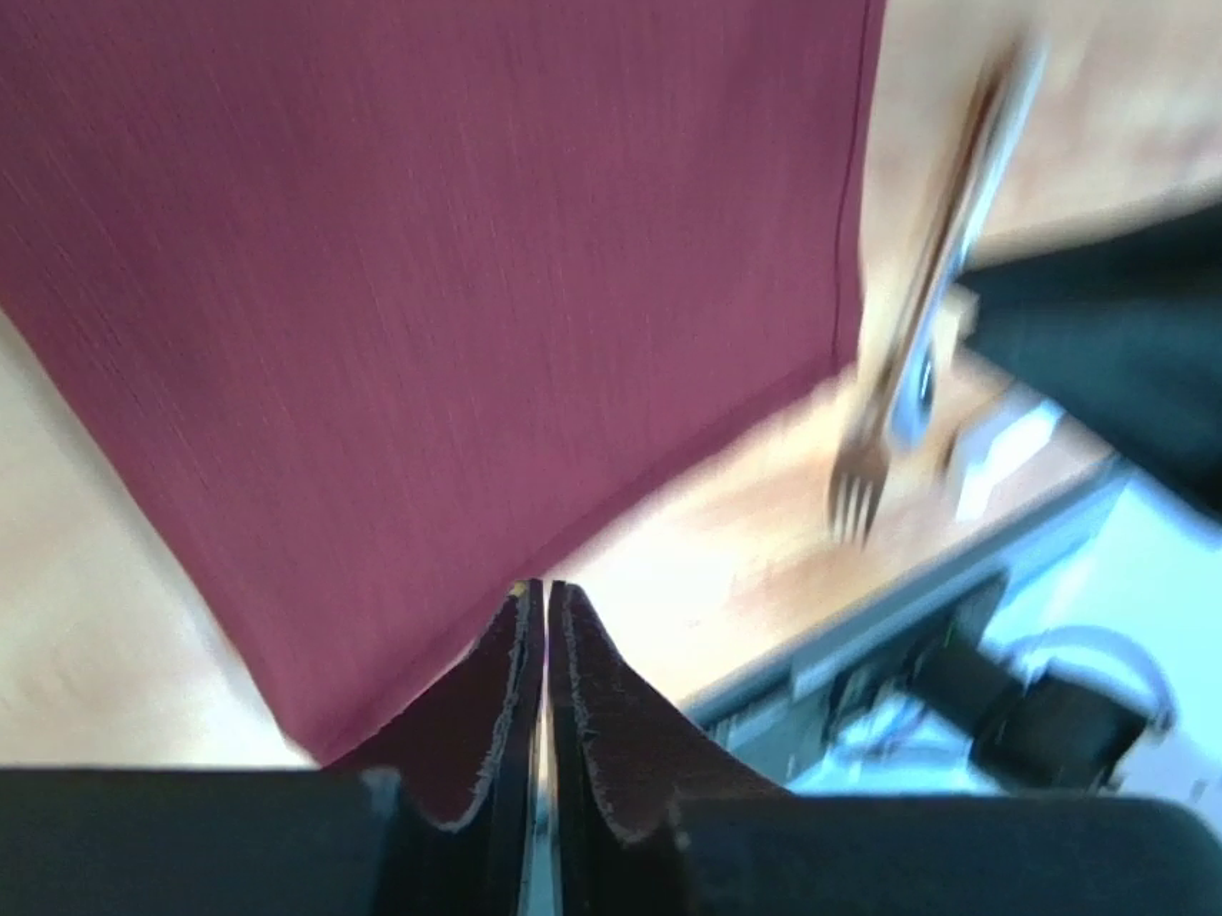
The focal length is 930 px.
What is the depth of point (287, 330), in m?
0.213
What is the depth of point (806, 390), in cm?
37.3
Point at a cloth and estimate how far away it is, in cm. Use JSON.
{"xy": [395, 222], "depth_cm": 21.5}
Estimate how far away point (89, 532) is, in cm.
20.7
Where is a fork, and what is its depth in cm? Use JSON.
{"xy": [1011, 79], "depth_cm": 34.3}
